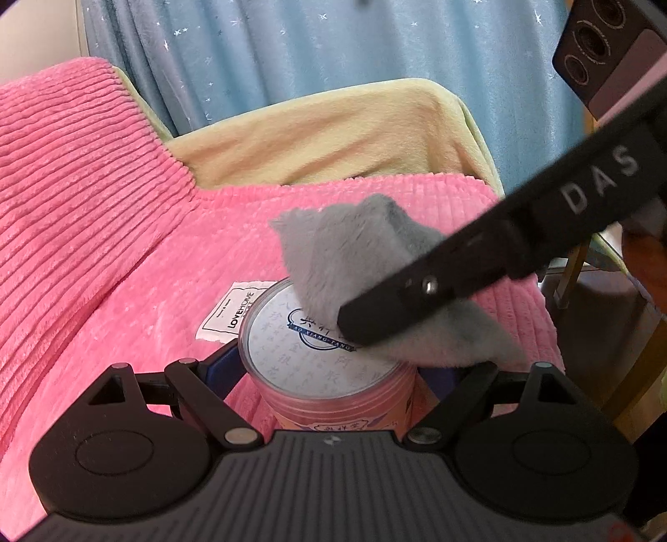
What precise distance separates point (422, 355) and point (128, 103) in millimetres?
665

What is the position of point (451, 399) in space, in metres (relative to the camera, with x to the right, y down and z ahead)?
(0.030, 0.034, 0.071)

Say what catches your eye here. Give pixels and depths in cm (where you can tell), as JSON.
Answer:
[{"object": "white fabric tag reading LOVEHOME", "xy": [227, 310], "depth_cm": 28.6}, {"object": "fluffy grey microfibre cloth", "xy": [354, 258]}, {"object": "pink ribbed plush blanket", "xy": [125, 250], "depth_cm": 39.8}]

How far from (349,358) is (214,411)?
0.173ft

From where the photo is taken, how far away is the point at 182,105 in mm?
561

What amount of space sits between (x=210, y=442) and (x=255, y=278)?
0.883 feet

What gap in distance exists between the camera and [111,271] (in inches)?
14.29

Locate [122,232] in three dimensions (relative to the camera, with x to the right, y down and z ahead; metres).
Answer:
(-0.331, -0.058, 0.400)

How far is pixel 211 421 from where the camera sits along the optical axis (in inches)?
2.50

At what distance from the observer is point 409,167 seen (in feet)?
1.65

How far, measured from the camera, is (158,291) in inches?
13.44

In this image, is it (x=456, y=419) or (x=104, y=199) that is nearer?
(x=456, y=419)

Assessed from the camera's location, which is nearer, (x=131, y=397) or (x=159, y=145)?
(x=131, y=397)

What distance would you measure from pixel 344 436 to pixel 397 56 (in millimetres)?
642

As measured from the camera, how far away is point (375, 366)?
0.10 metres

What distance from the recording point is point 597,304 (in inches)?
25.13

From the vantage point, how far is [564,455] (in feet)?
0.14

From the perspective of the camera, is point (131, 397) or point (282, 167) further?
point (282, 167)
